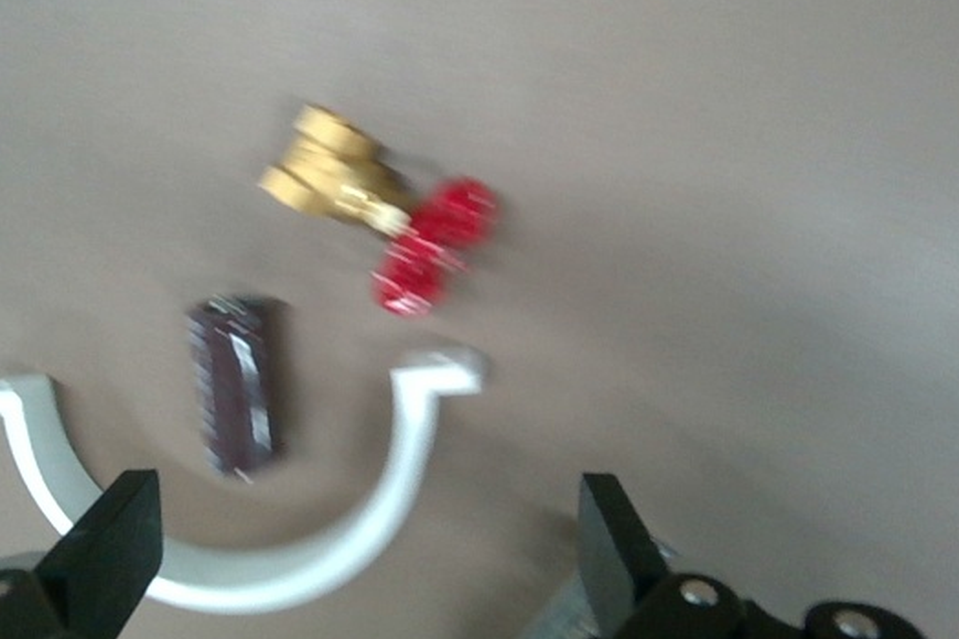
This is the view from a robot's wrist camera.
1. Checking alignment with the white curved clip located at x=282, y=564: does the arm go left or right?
left
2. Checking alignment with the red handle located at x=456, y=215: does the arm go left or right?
right
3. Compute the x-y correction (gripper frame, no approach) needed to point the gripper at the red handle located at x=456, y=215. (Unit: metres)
0.02 m to the right; 0.07 m up
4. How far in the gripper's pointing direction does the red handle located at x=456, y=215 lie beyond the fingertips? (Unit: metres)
0.06 m
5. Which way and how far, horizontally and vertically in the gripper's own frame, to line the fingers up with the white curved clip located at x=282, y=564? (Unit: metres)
0.04 m to the left; 0.07 m down
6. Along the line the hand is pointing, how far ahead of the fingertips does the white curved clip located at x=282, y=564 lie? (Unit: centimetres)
11 cm
